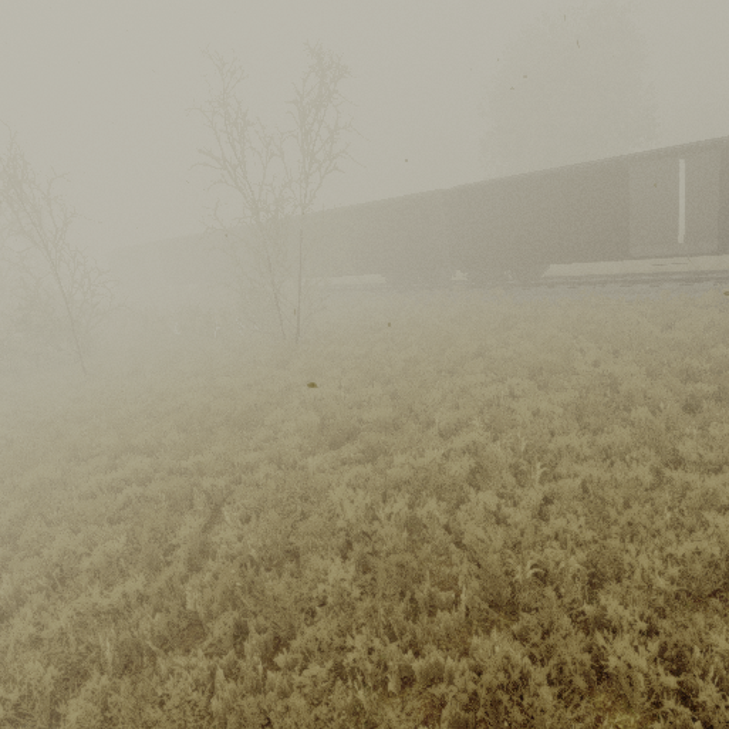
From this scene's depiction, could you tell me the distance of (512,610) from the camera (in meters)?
5.24

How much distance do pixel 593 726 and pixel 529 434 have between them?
4.51m

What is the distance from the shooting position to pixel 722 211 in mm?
14178

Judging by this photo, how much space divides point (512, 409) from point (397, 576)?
4.54 metres

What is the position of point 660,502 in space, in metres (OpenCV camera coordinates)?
(3.91, 1.81, 5.82)

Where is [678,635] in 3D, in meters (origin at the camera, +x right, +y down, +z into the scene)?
(2.87, 2.46, 4.08)

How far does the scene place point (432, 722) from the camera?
431 cm

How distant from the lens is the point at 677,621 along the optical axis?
4.60 meters

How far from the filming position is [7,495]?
939 centimetres

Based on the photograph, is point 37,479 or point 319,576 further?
point 37,479

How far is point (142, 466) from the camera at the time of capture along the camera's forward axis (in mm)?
9322

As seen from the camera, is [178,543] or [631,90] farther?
[631,90]

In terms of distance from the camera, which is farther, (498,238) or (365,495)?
(498,238)

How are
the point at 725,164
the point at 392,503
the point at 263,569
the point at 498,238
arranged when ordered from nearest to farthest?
the point at 263,569 → the point at 392,503 → the point at 725,164 → the point at 498,238

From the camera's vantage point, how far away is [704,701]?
381cm

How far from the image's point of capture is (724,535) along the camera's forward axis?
15.9ft

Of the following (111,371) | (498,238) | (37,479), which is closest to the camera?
(37,479)

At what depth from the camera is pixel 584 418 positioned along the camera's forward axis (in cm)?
833

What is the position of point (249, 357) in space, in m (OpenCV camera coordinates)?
(-4.18, -0.31, 17.20)

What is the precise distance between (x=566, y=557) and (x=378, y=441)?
4.49m
